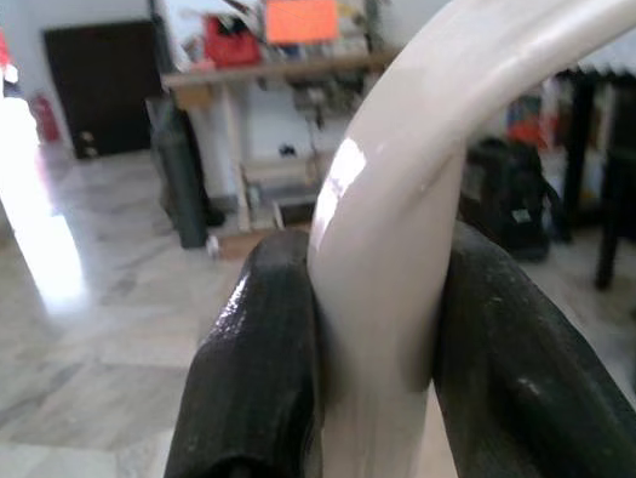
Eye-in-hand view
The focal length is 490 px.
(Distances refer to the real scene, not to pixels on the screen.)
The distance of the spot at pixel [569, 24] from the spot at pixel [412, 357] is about 3 inches.
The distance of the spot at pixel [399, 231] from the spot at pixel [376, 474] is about 2 inches.
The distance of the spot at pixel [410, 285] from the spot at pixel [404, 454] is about 2 inches.
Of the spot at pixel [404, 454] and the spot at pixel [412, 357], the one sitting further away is the spot at pixel [404, 454].
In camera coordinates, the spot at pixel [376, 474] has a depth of 4 inches.
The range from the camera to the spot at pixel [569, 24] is 4 inches.
